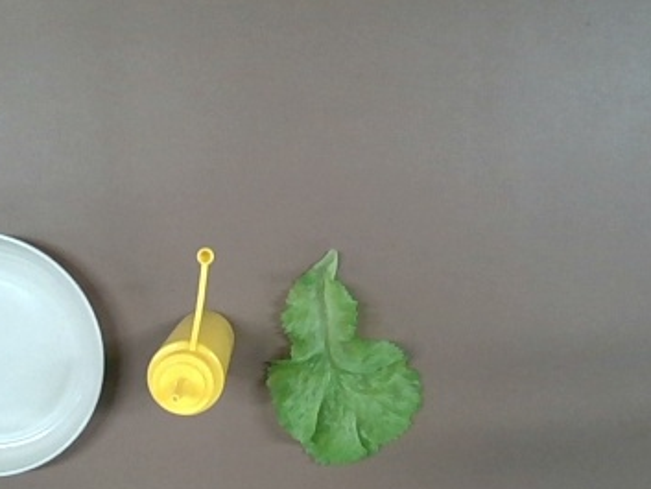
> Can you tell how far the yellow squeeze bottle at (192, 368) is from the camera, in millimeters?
roughly 419 millimeters
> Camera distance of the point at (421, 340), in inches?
roughly 23.0 inches
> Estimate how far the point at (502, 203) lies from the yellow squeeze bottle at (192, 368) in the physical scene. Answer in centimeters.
roughly 29.2 centimeters
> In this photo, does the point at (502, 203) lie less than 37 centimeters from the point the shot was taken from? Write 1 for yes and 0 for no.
0
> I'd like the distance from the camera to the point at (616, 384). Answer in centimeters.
roughly 60.0 centimeters
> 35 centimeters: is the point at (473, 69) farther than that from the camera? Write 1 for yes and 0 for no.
1
